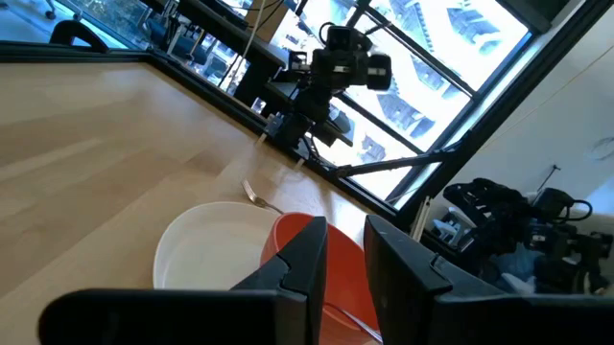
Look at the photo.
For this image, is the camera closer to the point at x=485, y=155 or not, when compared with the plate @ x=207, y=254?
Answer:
No
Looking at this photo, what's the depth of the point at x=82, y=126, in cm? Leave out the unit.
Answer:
38
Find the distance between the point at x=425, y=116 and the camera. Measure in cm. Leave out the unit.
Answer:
353
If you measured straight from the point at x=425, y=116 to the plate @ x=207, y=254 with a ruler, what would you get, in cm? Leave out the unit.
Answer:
359
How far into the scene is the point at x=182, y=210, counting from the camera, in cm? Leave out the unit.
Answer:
37
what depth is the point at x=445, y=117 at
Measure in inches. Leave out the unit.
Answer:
139
